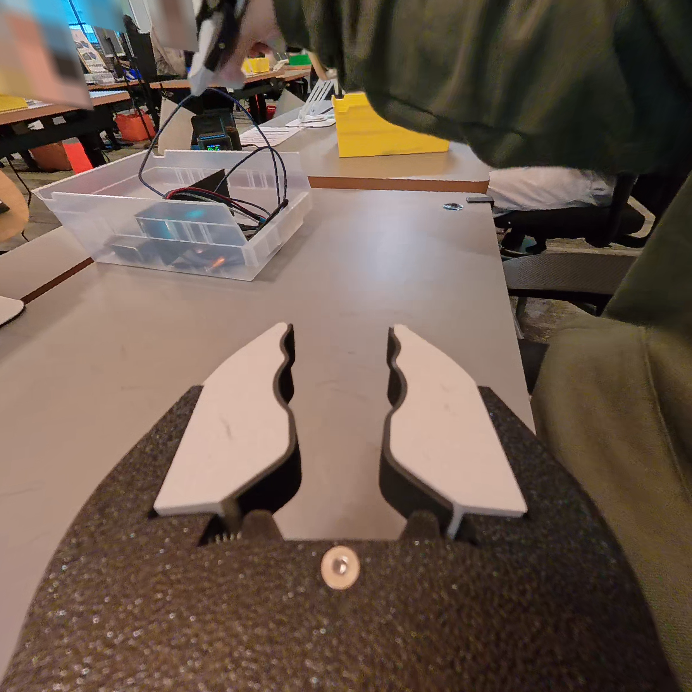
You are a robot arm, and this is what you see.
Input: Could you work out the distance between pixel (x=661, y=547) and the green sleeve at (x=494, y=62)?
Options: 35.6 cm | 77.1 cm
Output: 35.6 cm
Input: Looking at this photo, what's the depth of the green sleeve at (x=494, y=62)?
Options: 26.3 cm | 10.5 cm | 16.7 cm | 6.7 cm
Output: 26.3 cm
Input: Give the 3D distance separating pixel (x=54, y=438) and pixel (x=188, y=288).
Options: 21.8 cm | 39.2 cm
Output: 21.8 cm
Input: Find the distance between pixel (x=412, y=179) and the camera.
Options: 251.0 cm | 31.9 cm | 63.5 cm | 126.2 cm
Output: 63.5 cm
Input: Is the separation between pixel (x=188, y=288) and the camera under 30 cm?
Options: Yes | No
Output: No
